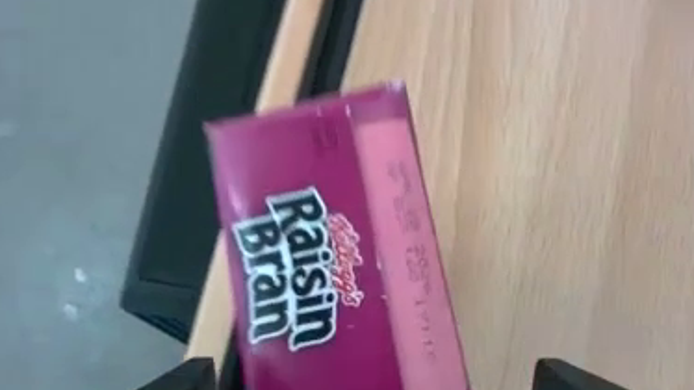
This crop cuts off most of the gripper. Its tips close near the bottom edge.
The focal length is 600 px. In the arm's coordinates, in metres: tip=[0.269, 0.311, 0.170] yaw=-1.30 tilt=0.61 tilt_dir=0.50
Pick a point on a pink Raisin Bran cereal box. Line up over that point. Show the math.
Pink Raisin Bran cereal box: at (336, 273)
Going straight down, the gripper lands at: (379, 385)
Error right in the image ≈ -0.008 m
Error up in the image ≈ 0.021 m
Image right, in the arm's axes = (cos(yaw), sin(yaw)) = (cos(-1.30), sin(-1.30)) = (0.267, -0.964)
Image up, in the arm's axes = (-sin(yaw), cos(yaw)) = (0.964, 0.267)
Move = error right · image right + error up · image up = -0.008 · (0.267, -0.964) + 0.021 · (0.964, 0.267) = (0.018, 0.013) m
Goal = tip + move = (0.269, 0.311) + (0.018, 0.013) = (0.287, 0.324) m
Distance to move = √(0.018² + 0.013²) = 0.022 m
Lined up before moving (within 0.02 m)? 0.022 ≥ 0.02, so no
